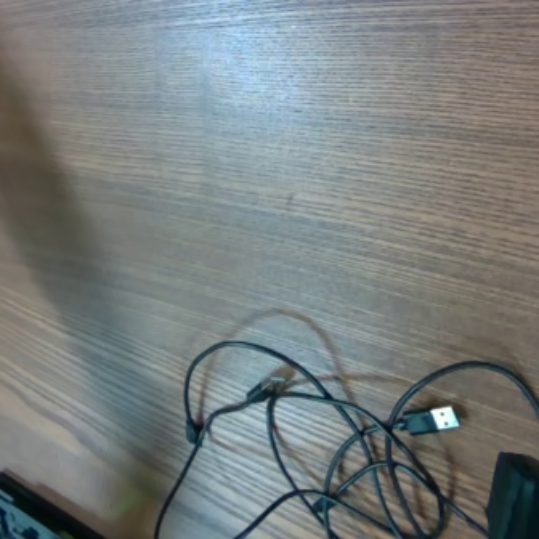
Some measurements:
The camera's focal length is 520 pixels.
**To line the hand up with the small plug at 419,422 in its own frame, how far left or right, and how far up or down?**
It's 9.4 cm to the right and 12.1 cm down.

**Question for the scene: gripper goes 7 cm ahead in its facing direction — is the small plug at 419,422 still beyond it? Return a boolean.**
true

